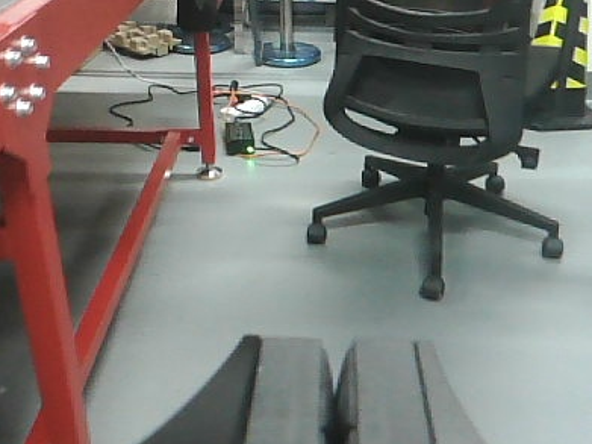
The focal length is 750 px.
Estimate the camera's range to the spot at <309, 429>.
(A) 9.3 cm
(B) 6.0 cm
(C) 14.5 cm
A
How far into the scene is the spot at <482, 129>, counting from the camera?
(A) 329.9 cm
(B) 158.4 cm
B
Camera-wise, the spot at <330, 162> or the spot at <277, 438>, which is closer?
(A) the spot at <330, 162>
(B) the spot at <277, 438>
B
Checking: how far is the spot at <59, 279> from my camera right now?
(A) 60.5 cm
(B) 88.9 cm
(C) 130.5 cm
B
